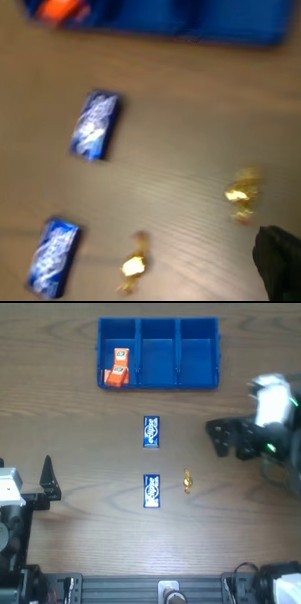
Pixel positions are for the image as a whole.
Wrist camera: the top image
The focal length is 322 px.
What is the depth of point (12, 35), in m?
0.475
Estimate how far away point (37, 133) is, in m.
0.411
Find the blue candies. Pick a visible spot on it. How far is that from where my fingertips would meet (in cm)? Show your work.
Where the fingertips would meet: at (110, 226), depth ≈ 9.9 cm
Blue candies: at (51, 256), depth ≈ 33.6 cm
Ahead = object depth - fingertip depth = 33.6 - 9.9 = 23.7 cm
Right of the fingertips ≈ -6.1 cm
Down from the fingertips ≈ 10.5 cm
Total distance = √(ahead² + right² + down²) = √(23.7² + (-6.1)² + 10.5²) = 26.6 cm
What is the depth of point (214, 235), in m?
0.303
